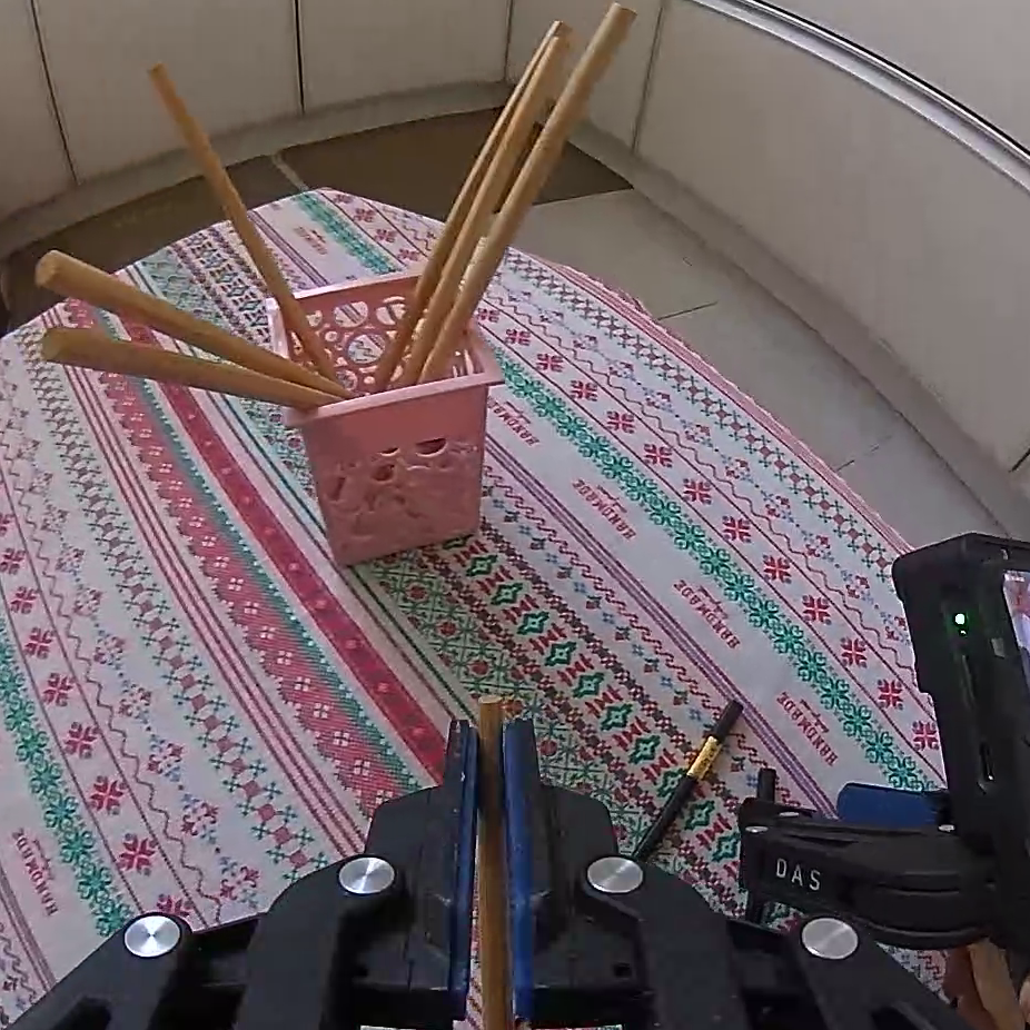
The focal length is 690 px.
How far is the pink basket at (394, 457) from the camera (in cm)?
24.5
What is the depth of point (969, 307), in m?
0.596
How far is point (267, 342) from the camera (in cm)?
38.3
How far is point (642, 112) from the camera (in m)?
0.876
